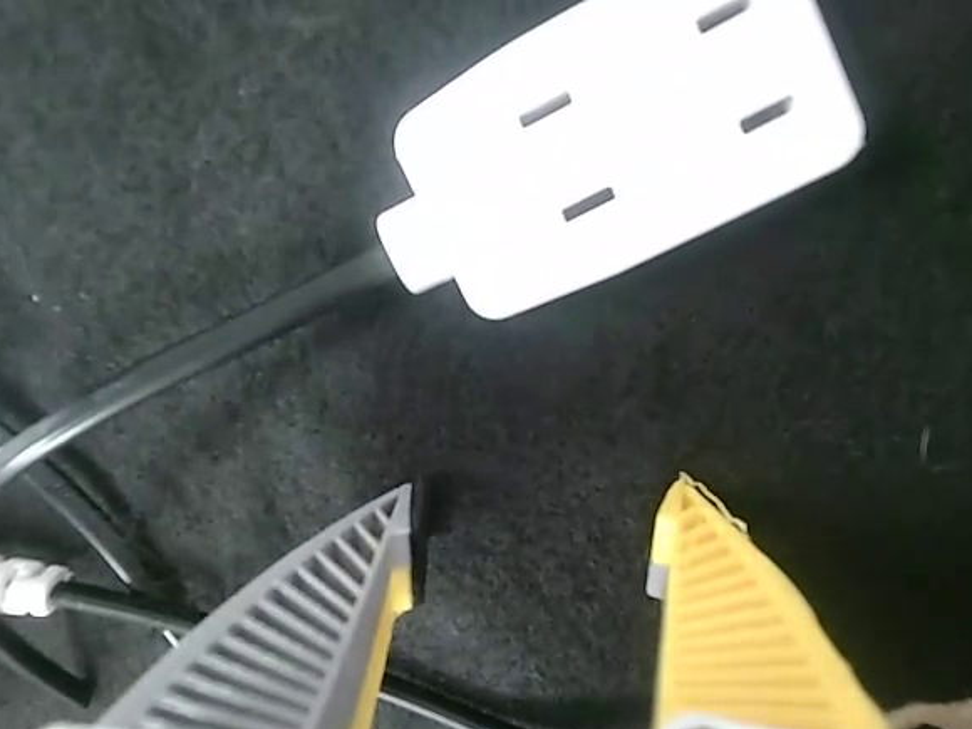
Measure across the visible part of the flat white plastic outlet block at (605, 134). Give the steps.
Real size ≈ 5.7 cm
Edge pixels: (380, 240), (826, 31)
Size in the image = sqrt((826 - 380)^2 + (240 - 31)^2) = 493 px
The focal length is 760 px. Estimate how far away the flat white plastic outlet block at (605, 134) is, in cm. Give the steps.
Depth = focal length * real size / size in the image = 760 * 5.7 / 493 = 8.8 cm
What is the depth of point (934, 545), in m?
0.116
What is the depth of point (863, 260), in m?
0.107
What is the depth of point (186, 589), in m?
0.141
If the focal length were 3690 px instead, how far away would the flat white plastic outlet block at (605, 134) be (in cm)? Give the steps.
Depth = focal length * real size / size in the image = 3690 * 5.7 / 493 = 42.7 cm
